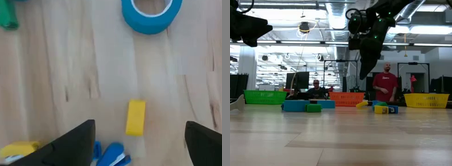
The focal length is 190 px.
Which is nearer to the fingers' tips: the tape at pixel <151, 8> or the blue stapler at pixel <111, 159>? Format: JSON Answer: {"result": "blue stapler"}
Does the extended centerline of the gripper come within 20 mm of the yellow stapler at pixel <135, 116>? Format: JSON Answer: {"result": false}
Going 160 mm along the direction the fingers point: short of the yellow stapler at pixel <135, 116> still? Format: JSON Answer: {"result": false}
